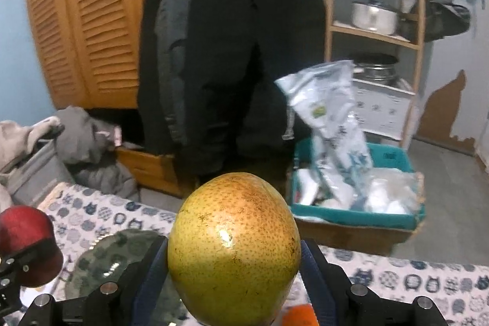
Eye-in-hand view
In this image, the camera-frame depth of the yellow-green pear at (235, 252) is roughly 8 cm.
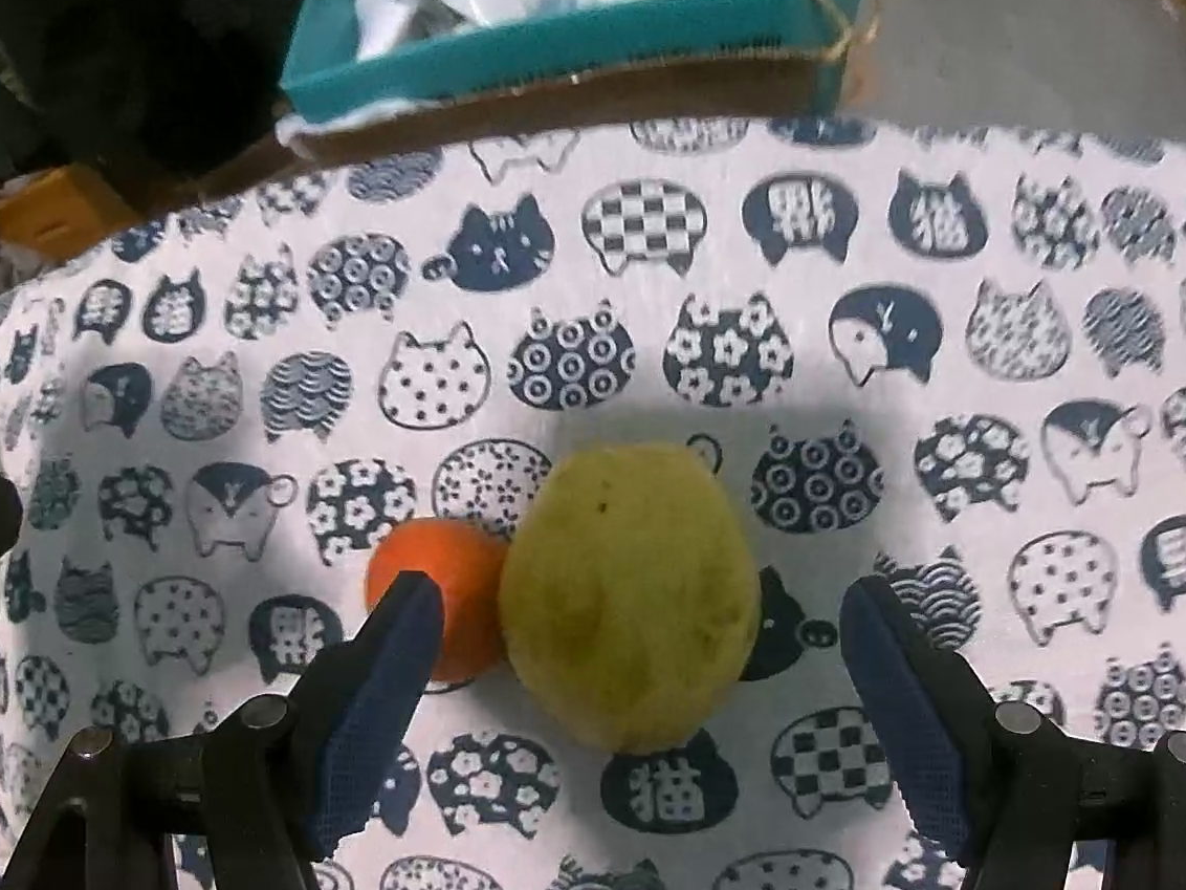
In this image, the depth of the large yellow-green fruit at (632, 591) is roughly 13 cm.
